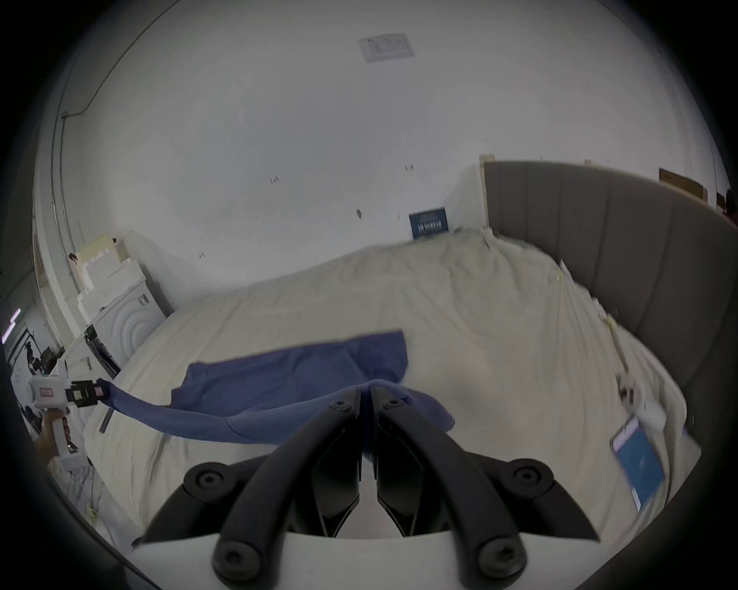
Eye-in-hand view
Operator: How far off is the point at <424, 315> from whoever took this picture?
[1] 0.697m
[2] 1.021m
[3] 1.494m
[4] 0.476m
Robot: 4
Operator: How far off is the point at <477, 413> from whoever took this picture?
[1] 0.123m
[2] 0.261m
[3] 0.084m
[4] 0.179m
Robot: 2
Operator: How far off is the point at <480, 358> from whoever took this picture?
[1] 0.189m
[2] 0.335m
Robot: 2
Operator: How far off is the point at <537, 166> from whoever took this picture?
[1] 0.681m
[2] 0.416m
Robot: 2
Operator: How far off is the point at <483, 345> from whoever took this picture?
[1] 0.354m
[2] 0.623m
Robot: 1
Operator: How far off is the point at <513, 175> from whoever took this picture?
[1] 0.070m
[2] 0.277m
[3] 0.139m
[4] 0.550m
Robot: 4
